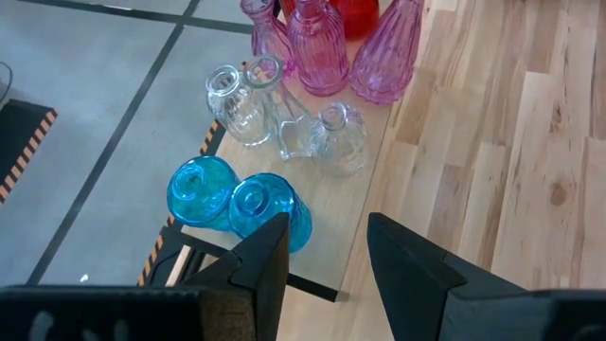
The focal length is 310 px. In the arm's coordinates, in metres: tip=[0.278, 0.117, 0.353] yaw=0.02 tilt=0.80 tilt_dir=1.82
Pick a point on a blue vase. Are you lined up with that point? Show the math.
Blue vase: pixel (204, 181)
Spot straight below the gripper: (373, 288)
Error right in the image ≈ -0.133 m
Error up in the image ≈ 0.079 m
Image right, in the arm's axes = (cos(yaw), sin(yaw)) = (cos(0.02), sin(0.02)) = (1.000, 0.020)
Image up, in the arm's axes = (-sin(yaw), cos(yaw)) = (-0.020, 1.000)
Move = error right × image right + error up × image up = -0.133 × (1.000, 0.020) + 0.079 × (-0.020, 1.000) = (-0.135, 0.076) m
New position = tip + move = (0.278, 0.117) + (-0.135, 0.076) = (0.143, 0.193) m
Distance to move = √((-0.135)² + 0.076²) = 0.155 m
Lined up (within 0.02 m)? 0.155 ≥ 0.02, so no
